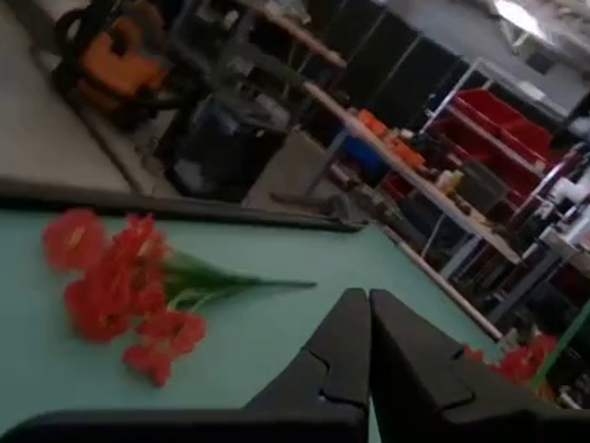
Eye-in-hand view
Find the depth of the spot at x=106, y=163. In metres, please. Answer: 2.58m
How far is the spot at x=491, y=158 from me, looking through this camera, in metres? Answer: 4.40m
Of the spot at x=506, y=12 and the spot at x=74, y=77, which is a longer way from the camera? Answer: The spot at x=506, y=12
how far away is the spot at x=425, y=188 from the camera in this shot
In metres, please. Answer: 3.27m
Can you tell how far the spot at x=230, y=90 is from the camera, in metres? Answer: 3.13m
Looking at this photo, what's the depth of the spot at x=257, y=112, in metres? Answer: 3.06m
